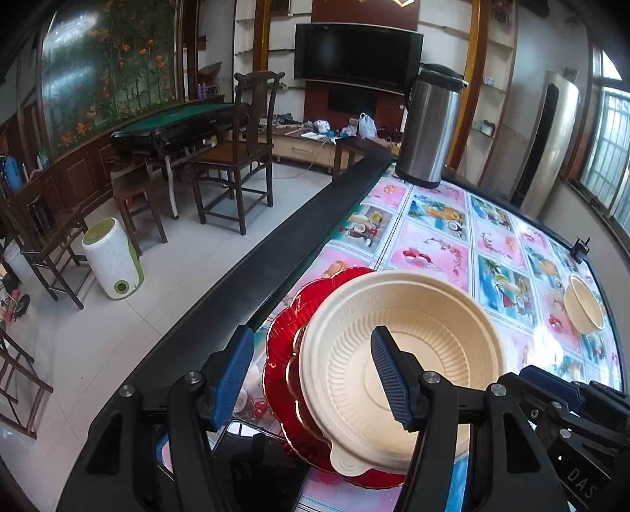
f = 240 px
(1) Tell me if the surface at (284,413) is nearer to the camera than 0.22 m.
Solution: yes
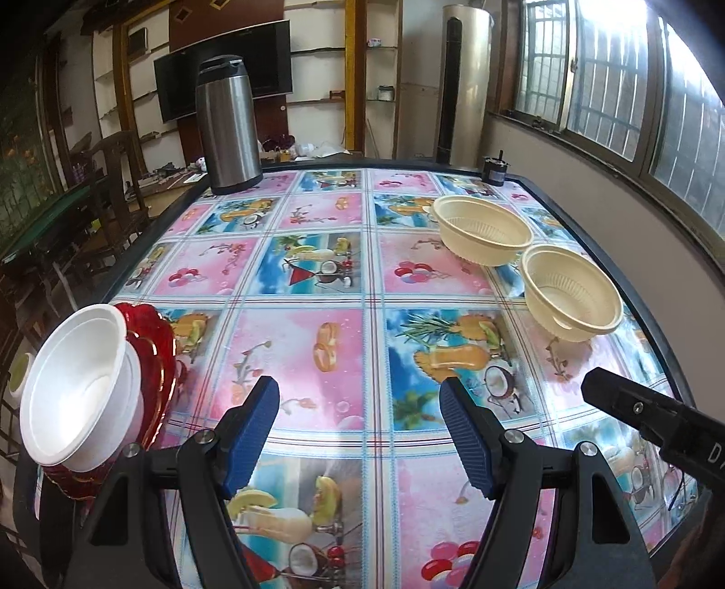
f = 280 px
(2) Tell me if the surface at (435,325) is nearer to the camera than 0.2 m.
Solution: no
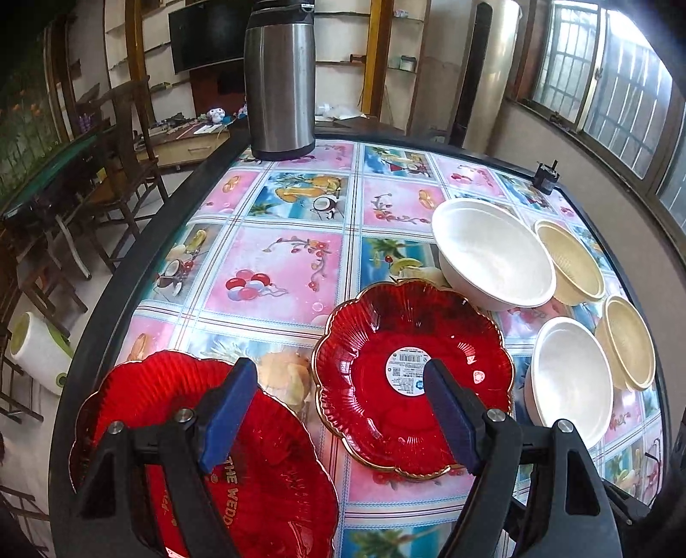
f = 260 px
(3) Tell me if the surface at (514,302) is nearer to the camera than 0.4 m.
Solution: yes
